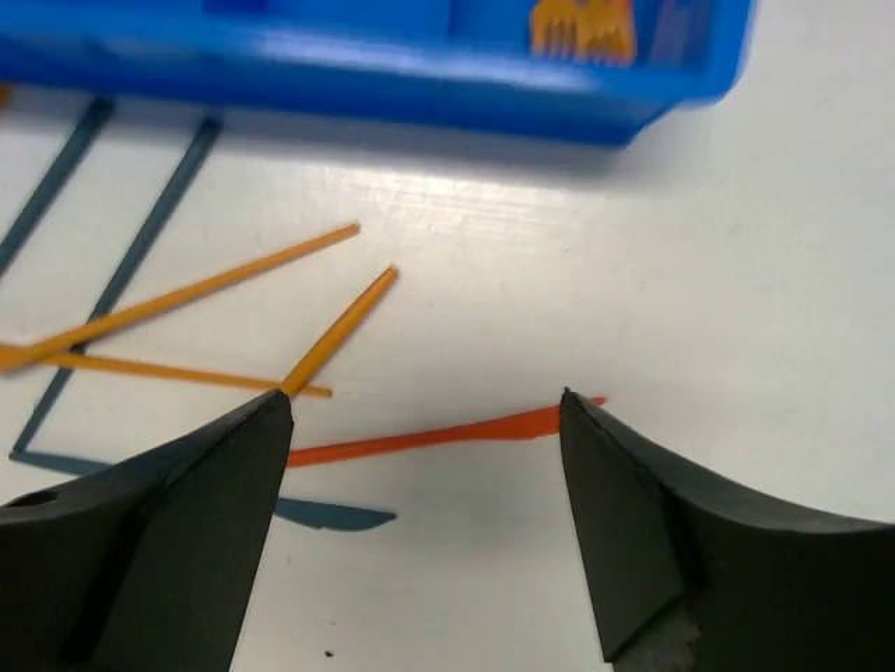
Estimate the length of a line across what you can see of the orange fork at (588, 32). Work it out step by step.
True size ≈ 4.4 cm
Edge pixels: (529, 32), (634, 32)
Size in the image = 634 - 529 = 105 px
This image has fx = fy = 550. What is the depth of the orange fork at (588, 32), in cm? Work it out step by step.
Distance from the camera = focal length · true size / size in the image = 550 · 4.4 / 105 = 23.0 cm
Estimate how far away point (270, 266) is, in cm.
25.3
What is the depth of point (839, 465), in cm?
26.5
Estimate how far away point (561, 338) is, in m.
0.258
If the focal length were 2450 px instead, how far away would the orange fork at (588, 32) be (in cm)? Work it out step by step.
Distance from the camera = focal length · true size / size in the image = 2450 · 4.4 / 105 = 102.7 cm
